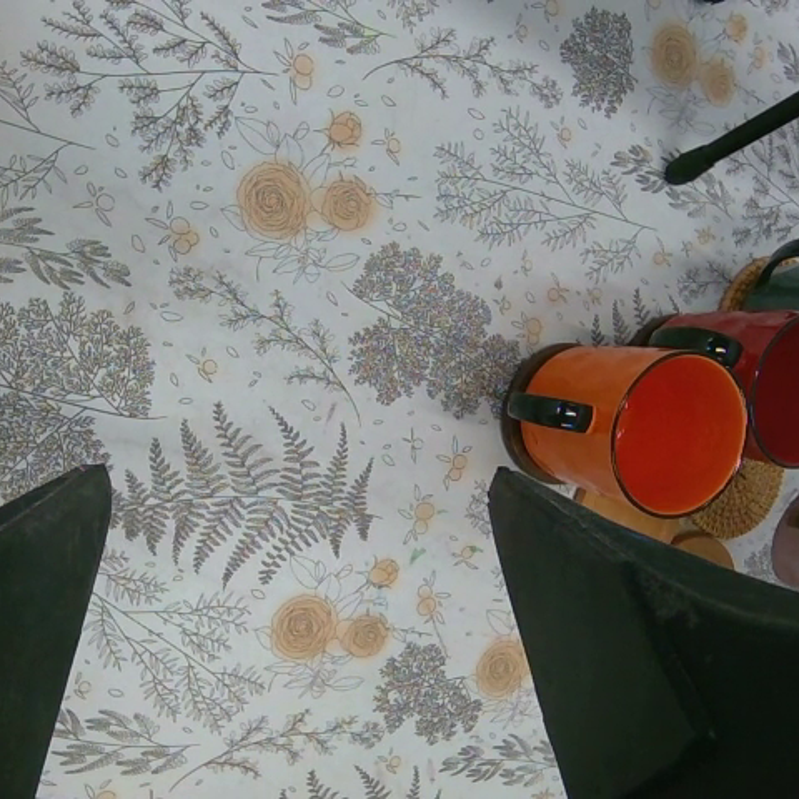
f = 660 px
If every pixel's x were replaced by width minus x, which side would the red cup at pixel (788, 358) land on, left or right?
Answer: Left.
If a divider is placed between the red cup at pixel (788, 358) and the orange cup at pixel (640, 425), on which side of it in the image does the orange cup at pixel (640, 425) end up, right or left?
Answer: Left.
If the image were mirrored left to right before planning, on which side, right or left, would the orange cup at pixel (640, 425) appear?
Answer: Left.
